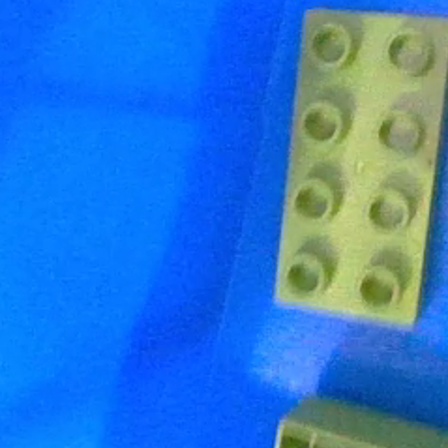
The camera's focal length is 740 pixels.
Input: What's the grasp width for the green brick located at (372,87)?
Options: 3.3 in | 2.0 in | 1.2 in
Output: 1.2 in
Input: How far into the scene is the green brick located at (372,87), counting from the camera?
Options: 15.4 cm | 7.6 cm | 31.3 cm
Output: 15.4 cm
